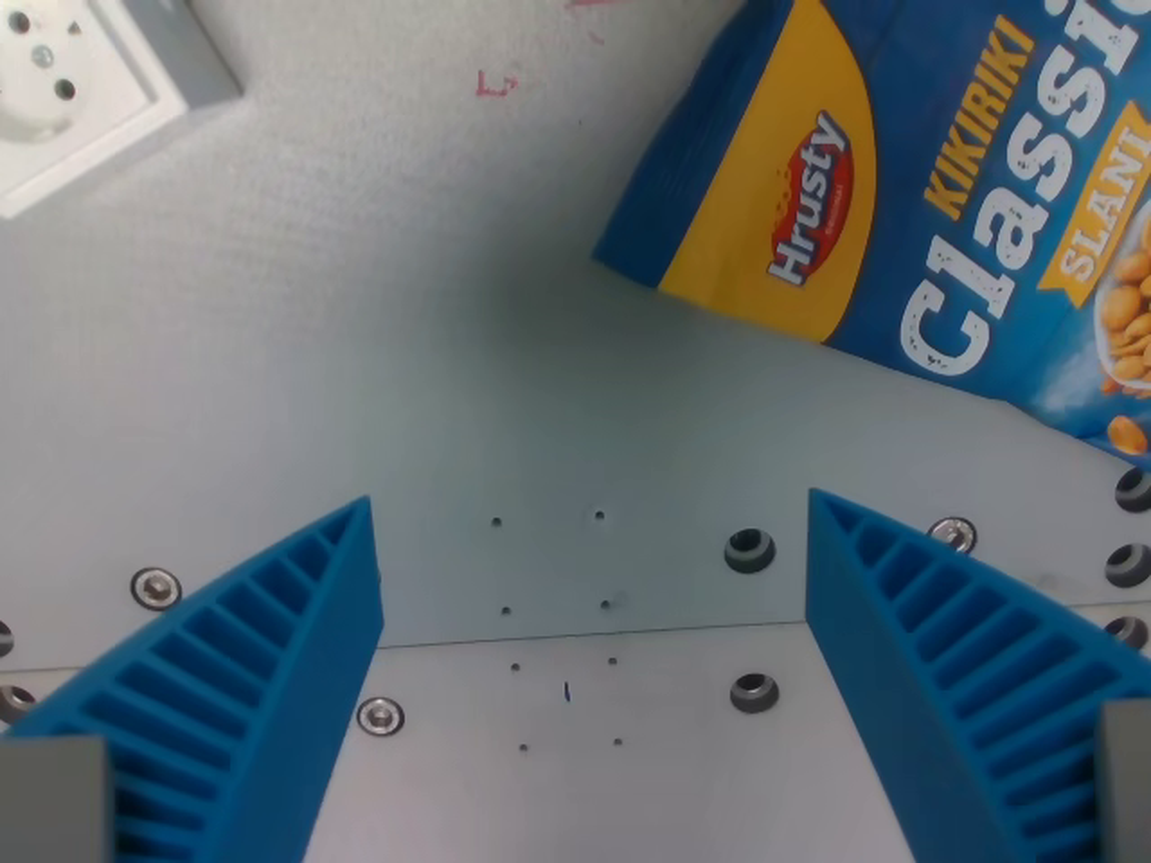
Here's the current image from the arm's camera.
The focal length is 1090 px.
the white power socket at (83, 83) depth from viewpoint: 28.1cm.
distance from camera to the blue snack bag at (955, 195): 30.4cm.
